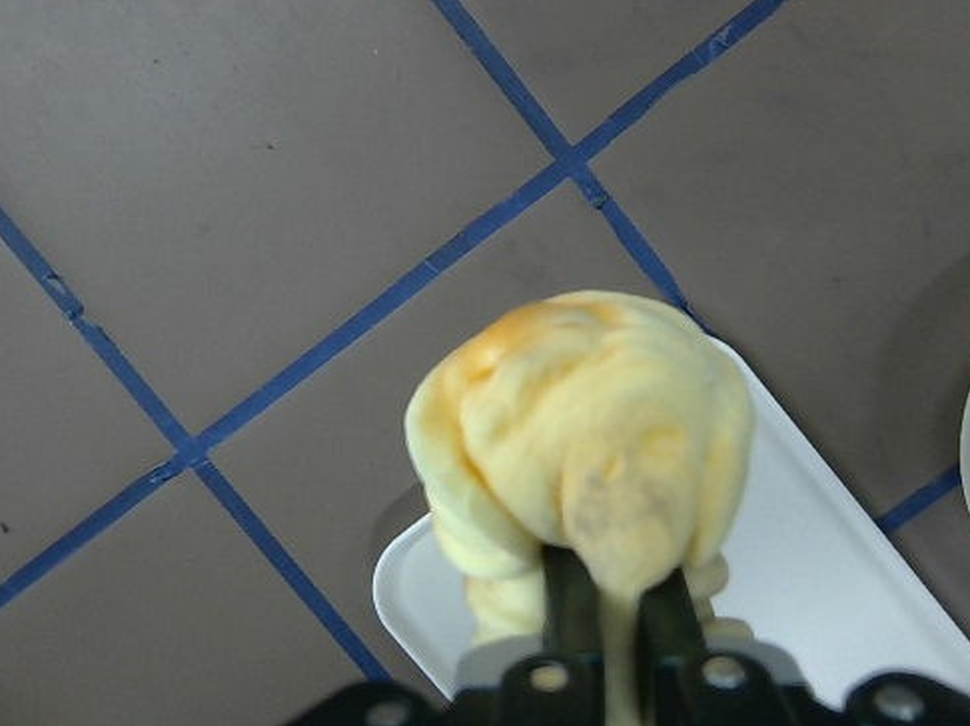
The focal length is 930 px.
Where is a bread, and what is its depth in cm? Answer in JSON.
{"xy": [587, 425], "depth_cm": 15.7}
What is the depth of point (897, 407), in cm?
45.2
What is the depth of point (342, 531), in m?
0.469
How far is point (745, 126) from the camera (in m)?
0.439
